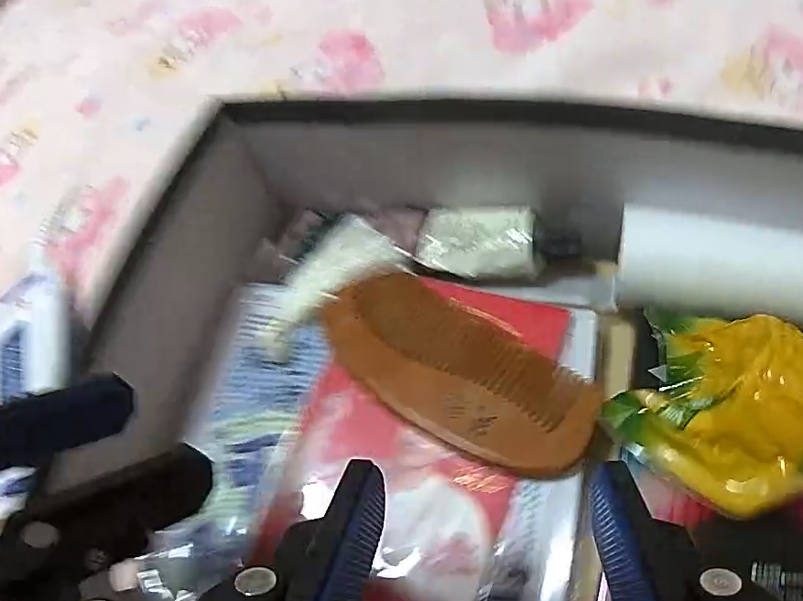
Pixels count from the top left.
Any idea how wide the comb located at x=435, y=359 is?
=> 52 millimeters
What's the range from the camera to the comb located at x=435, y=359?
=> 224 millimeters
